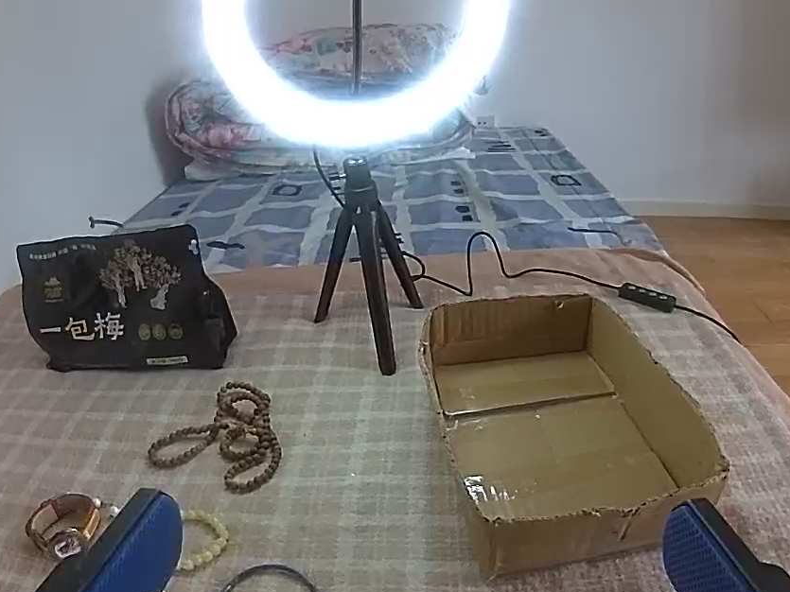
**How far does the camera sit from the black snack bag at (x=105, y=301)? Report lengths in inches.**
That's 21.6 in.

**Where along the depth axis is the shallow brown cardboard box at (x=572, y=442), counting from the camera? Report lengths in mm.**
The depth is 439 mm.

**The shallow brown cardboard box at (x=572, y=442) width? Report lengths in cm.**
Around 18.4 cm across.

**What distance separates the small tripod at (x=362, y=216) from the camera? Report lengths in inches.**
Its depth is about 21.6 in.

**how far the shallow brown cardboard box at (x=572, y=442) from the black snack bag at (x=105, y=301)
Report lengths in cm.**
The distance is about 47.6 cm.

